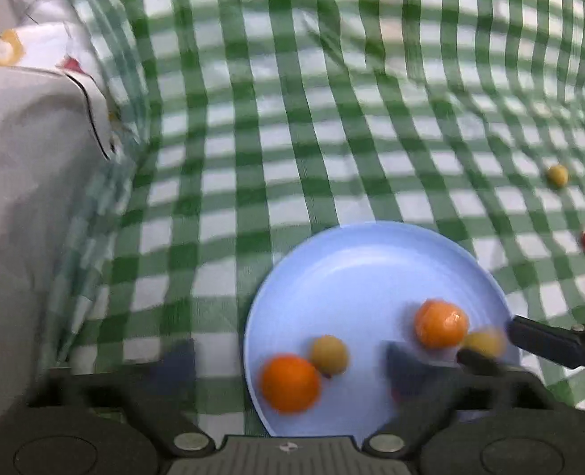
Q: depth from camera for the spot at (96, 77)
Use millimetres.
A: 286
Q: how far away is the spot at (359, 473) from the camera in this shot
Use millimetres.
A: 47
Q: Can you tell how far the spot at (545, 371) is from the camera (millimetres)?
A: 196
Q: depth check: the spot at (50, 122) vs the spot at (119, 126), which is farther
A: spot at (119, 126)
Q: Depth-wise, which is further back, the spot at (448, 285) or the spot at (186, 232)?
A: spot at (186, 232)
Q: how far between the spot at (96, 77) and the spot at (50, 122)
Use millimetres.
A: 88
